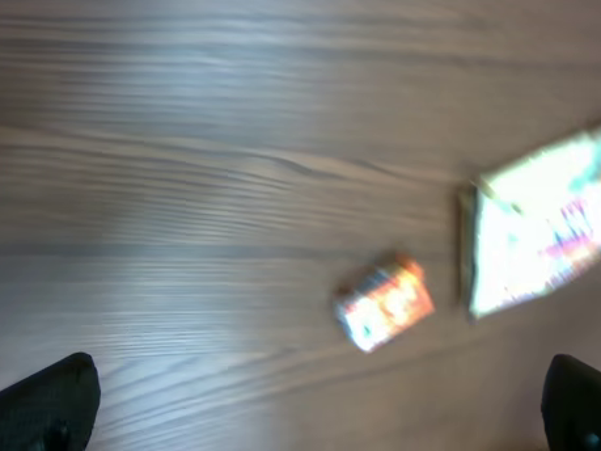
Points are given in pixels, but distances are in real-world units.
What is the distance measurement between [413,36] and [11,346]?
1.152ft

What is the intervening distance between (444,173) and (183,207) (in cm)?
21.6

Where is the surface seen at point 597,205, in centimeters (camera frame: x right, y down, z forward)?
(27.6, -1.9, 38.3)

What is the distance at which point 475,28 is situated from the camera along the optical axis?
0.329 metres

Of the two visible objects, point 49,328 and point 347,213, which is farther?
point 347,213

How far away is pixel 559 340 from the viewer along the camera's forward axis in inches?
19.63

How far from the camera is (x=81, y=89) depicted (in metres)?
0.250

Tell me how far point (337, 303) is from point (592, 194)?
0.259 m

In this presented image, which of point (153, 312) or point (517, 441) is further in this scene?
point (517, 441)

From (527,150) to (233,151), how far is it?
10.74 inches

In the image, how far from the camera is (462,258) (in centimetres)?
39.7

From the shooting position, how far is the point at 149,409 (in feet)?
1.085

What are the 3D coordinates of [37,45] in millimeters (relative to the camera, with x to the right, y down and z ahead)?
(-144, -99, 236)

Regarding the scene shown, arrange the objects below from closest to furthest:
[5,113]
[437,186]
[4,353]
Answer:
[5,113] → [4,353] → [437,186]

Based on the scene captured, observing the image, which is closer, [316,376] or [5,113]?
[5,113]

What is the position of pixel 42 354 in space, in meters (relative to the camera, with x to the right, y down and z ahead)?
(-0.173, 0.087, 0.289)

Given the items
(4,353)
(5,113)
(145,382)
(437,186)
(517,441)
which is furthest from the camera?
(517,441)

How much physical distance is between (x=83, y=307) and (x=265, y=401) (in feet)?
0.560

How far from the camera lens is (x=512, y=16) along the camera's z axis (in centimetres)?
33.7

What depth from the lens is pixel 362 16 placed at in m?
0.294

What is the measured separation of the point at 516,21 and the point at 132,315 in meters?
0.376

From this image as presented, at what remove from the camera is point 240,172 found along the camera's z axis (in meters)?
0.298

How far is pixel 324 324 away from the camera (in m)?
0.365
